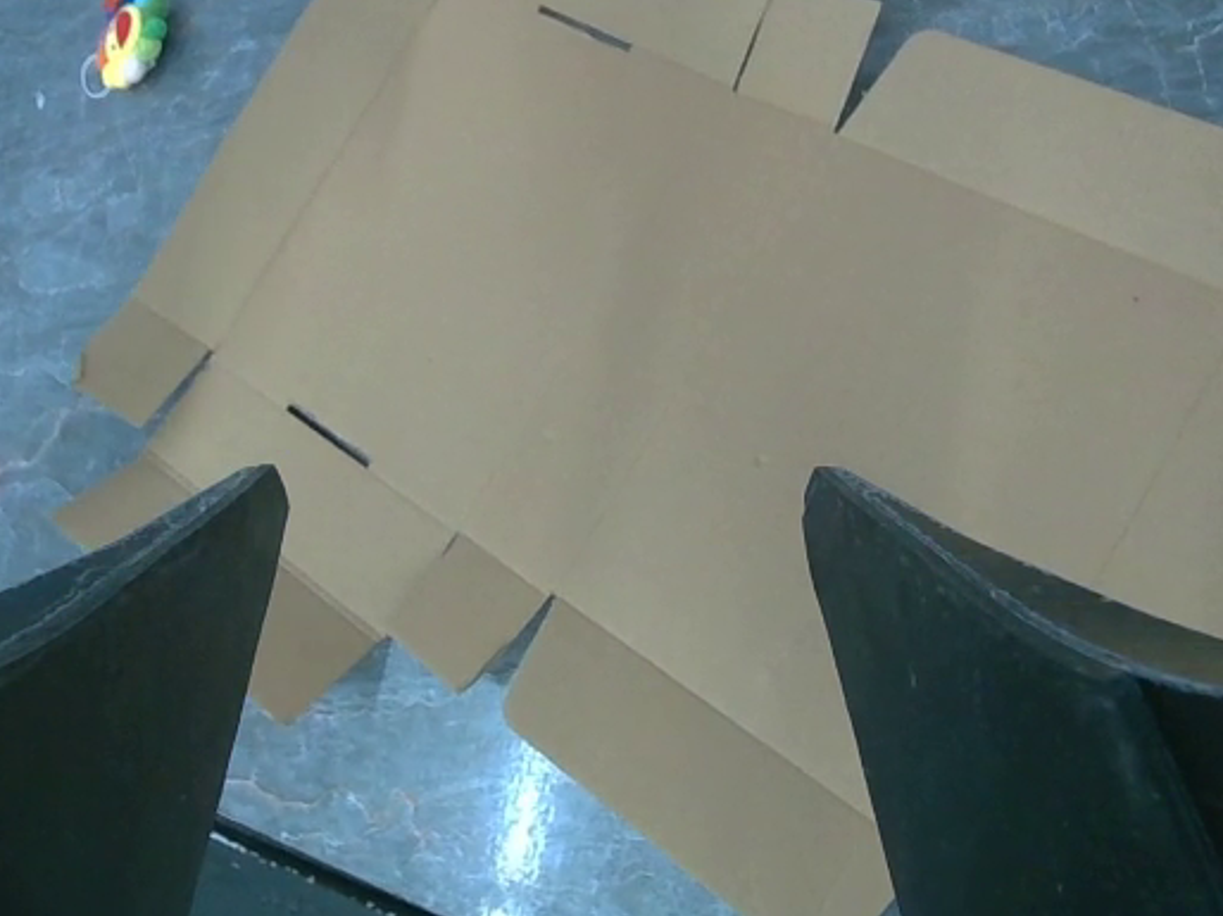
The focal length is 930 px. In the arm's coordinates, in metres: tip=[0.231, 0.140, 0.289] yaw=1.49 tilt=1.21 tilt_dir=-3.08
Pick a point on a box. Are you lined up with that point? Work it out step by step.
Box: at (538, 260)
Where the gripper would land, going straight down: (774, 597)
Offset right in the image ≈ -0.104 m
Offset up in the image ≈ 0.170 m
Image right, in the arm's axes = (cos(yaw), sin(yaw)) = (cos(1.49), sin(1.49)) = (0.081, 0.997)
Image up, in the arm's axes = (-sin(yaw), cos(yaw)) = (-0.997, 0.081)
Move = offset right · image right + offset up · image up = -0.104 · (0.081, 0.997) + 0.170 · (-0.997, 0.081) = (-0.178, -0.090) m
Goal = tip + move = (0.231, 0.140) + (-0.178, -0.090) = (0.053, 0.050) m
Distance to move = √((-0.178)² + (-0.090)²) = 0.199 m
Lined up (within 0.02 m)? 0.199 ≥ 0.02, so no
